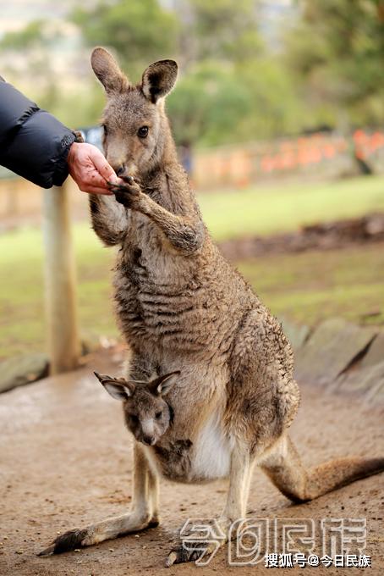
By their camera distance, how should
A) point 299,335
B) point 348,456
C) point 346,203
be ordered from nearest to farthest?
1. point 348,456
2. point 299,335
3. point 346,203

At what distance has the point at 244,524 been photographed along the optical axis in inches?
142

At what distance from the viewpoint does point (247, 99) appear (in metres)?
31.0

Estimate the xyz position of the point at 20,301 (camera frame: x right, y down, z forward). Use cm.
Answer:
(-187, 15, 942)

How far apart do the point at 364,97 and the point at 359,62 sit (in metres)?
3.84

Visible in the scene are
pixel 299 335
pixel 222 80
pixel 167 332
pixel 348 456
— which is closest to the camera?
pixel 167 332

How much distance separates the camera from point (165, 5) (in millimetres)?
37469

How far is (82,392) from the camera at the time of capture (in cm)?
623

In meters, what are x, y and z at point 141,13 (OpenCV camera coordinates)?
(-1.76, -9.59, 30.30)

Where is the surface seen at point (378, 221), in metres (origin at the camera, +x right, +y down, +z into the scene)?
(2.75, -0.98, 12.74)

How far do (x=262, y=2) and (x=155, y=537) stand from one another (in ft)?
131

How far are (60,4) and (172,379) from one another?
46798mm

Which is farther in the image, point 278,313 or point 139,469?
point 278,313

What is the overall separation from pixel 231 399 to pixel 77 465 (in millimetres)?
1628

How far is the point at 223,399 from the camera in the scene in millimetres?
3611

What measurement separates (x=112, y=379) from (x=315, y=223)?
10520 millimetres

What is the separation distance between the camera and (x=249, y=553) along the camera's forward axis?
3449mm

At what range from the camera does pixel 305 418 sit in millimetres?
5453

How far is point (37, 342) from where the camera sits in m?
7.53

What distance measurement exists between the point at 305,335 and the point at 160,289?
9.80 ft

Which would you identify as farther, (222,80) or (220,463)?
(222,80)

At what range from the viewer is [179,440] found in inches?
140

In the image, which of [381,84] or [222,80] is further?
[222,80]
